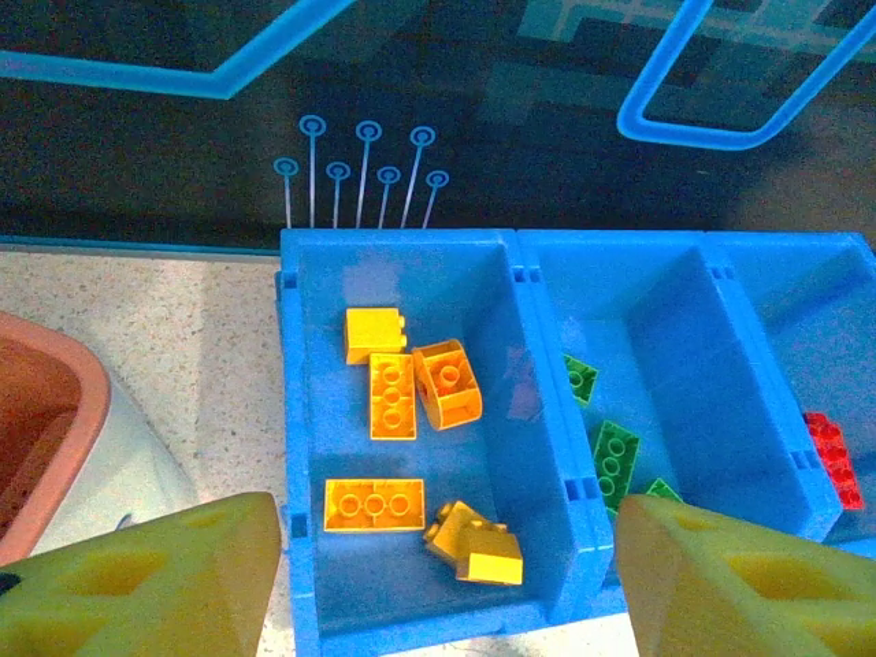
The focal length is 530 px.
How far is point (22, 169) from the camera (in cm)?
36.2
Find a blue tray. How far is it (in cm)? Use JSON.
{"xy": [372, 594], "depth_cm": 33.8}
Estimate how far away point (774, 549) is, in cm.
6.9
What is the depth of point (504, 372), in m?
0.358
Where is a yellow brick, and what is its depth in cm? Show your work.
Location: (490, 560)
Edges: (459, 550), (520, 556)
Span in pixels = √((520 − 459)² + (556 − 550)²) = 61 px
Real span ≈ 3.6 cm
Depth = focal length × real span ÷ span in pixels = 530 × 3.6 ÷ 61 = 31.3 cm
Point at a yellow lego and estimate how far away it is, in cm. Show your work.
Location: (372, 331)
Edges: (345, 336), (405, 336)
Span in pixels = 405 − 345 = 60 px
Real span ≈ 4.4 cm
Depth = focal length × real span ÷ span in pixels = 530 × 4.4 ÷ 60 = 38.9 cm
